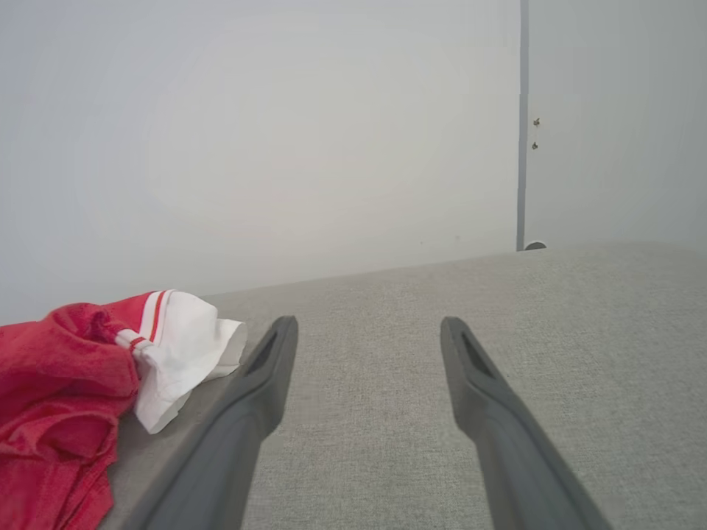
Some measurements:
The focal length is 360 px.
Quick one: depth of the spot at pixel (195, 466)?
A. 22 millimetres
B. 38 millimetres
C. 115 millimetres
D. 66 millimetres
D.
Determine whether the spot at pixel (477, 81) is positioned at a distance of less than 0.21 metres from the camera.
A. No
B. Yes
A.
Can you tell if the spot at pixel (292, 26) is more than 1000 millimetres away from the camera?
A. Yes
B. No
B.
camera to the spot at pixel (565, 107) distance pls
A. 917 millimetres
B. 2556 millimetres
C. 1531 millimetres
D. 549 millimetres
D.
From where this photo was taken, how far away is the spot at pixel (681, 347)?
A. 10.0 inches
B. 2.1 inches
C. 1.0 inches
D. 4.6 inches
A.
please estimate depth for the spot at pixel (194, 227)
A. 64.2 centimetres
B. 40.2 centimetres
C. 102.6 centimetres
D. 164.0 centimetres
A.
